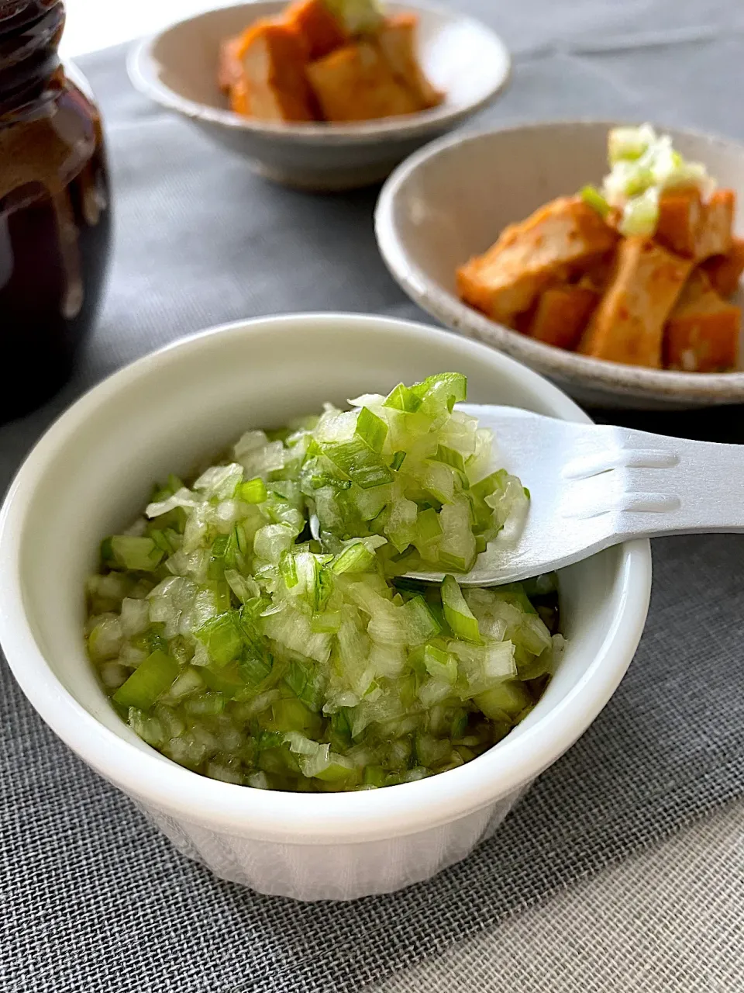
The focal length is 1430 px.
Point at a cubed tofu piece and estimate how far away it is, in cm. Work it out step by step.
Location: (535, 258)
Edges: (465, 302), (601, 219)
Apparent size = sqrt((601 - 465)**2 + (302 - 219)**2) = 159 px
Physical size ~ 3.0 cm
Depth = focal length * physical size / apparent size = 1430 * 3.0 / 159 = 27.0 cm
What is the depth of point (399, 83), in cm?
34.1
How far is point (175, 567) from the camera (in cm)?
21.4
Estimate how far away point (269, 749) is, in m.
0.198
